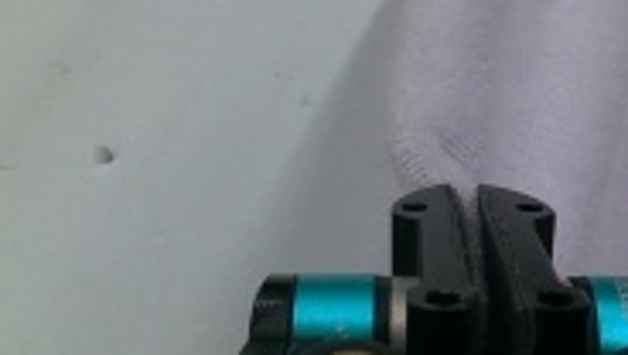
* **the spot at pixel column 63, row 83 or the spot at pixel column 431, row 220 farther away:** the spot at pixel column 63, row 83
* **estimated depth of the spot at pixel column 226, row 25:** 231 mm
* **lens-to-spot at pixel column 377, row 196 distance:** 203 mm
